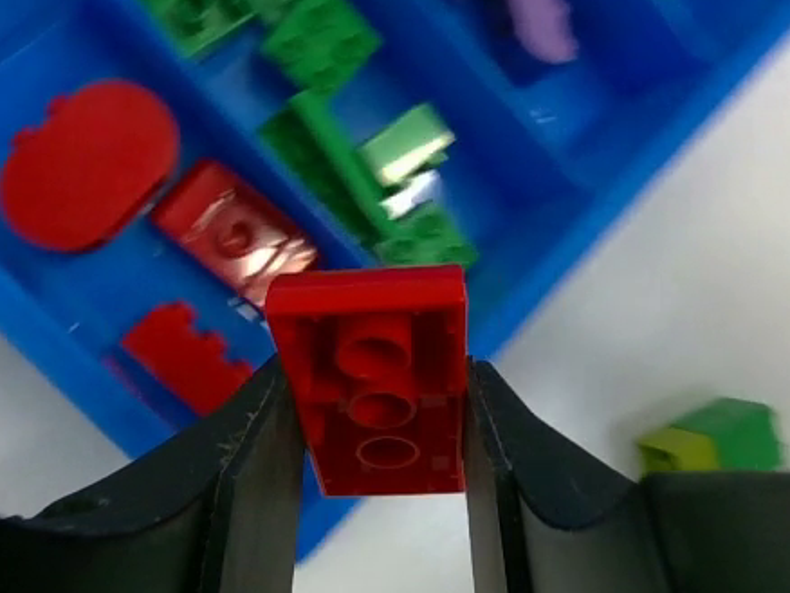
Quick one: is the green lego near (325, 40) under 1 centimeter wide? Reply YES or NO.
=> NO
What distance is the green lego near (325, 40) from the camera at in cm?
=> 26.2
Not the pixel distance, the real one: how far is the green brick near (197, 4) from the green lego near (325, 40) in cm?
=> 5.0
